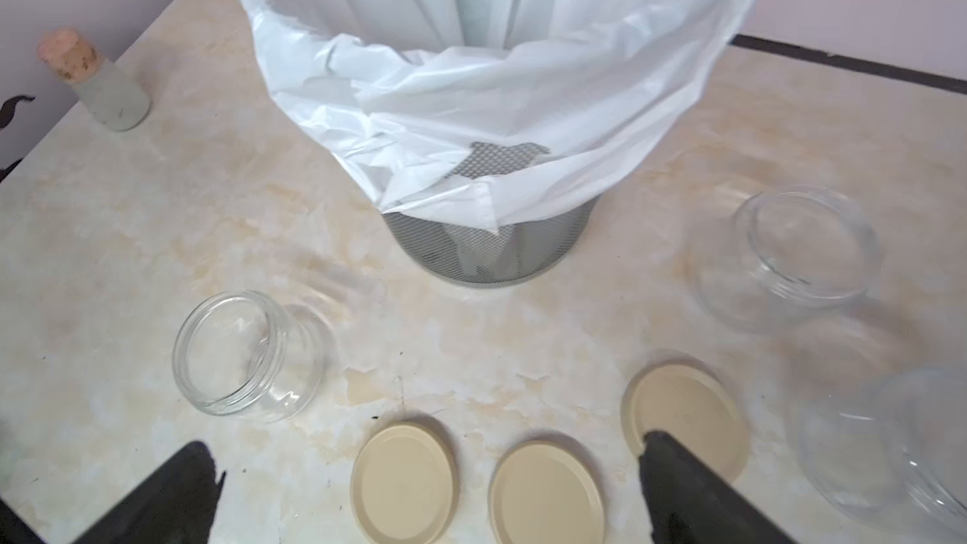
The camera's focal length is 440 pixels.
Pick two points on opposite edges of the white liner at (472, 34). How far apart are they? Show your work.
Real span ~ 20.0 cm
Edge pixels: (253, 34), (733, 34)
Apparent span = 733 - 253 = 480 px
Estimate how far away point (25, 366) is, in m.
0.441
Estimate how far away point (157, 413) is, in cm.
40.2
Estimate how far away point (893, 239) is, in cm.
38.8
